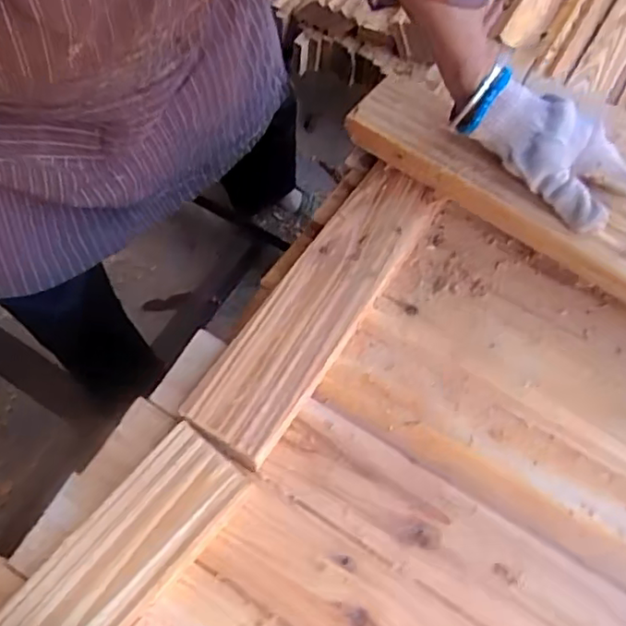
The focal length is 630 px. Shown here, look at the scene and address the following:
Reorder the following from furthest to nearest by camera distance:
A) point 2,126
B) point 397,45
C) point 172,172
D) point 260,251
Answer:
point 260,251 > point 397,45 > point 172,172 > point 2,126

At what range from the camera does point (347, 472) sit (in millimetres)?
460

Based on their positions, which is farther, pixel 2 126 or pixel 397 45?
pixel 397 45

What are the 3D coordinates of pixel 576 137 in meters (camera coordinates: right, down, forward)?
(0.202, -0.134, 0.480)

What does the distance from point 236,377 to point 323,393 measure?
6.9cm

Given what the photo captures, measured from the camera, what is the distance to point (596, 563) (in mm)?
430

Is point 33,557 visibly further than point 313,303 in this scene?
No

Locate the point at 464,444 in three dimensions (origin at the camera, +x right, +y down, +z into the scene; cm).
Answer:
(11.4, 9.9, 47.3)

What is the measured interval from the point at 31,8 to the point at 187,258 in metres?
0.983

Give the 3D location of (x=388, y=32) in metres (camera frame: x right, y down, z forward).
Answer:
(0.133, -0.496, 1.110)

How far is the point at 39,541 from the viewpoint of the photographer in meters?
0.437

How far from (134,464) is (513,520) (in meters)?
0.276

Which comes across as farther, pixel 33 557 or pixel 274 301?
pixel 274 301

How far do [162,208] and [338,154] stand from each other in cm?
71.1

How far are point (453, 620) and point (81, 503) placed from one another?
26.8cm

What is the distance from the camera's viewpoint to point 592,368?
0.503 metres

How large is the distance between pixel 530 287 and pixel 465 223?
8.1cm

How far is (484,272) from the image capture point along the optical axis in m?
0.543

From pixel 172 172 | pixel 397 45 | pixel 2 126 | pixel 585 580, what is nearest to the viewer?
pixel 585 580

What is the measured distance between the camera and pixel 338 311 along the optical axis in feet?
1.659

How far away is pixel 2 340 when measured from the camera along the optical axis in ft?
3.500

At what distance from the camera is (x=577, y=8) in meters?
1.128

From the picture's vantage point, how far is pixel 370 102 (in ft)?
1.836
